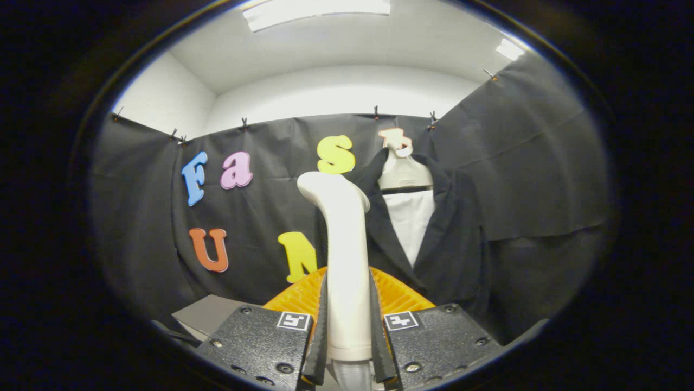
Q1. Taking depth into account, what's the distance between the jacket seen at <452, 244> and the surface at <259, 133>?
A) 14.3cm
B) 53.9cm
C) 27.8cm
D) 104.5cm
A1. D

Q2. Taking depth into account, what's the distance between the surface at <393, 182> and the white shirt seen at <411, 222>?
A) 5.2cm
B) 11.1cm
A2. B

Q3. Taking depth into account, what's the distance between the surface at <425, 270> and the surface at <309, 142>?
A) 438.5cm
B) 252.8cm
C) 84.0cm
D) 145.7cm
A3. C

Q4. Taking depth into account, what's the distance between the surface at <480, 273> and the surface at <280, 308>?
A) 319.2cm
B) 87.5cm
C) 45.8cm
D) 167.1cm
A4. C

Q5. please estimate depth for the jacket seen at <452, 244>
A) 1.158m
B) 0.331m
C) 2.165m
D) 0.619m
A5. B

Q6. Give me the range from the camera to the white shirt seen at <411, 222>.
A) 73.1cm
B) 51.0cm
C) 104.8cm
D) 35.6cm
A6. D

